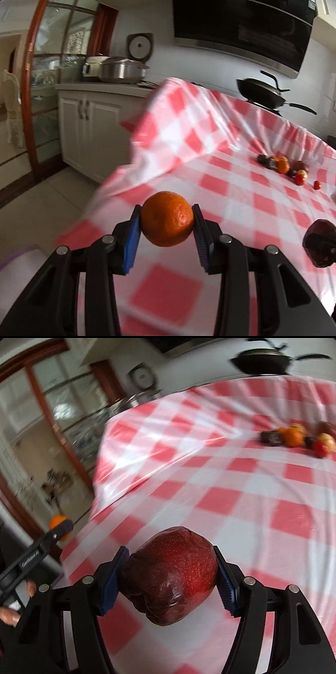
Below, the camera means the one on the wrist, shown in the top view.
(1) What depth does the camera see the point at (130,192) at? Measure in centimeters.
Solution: That's 23.5 centimeters.
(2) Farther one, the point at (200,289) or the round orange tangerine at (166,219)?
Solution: It would be the point at (200,289).
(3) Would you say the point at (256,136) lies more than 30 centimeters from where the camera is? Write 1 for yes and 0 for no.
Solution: 1
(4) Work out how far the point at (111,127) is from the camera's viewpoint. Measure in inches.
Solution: Close to 32.7 inches.
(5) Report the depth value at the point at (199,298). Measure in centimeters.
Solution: Its depth is about 11.7 centimeters.
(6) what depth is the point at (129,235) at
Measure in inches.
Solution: Close to 3.2 inches.
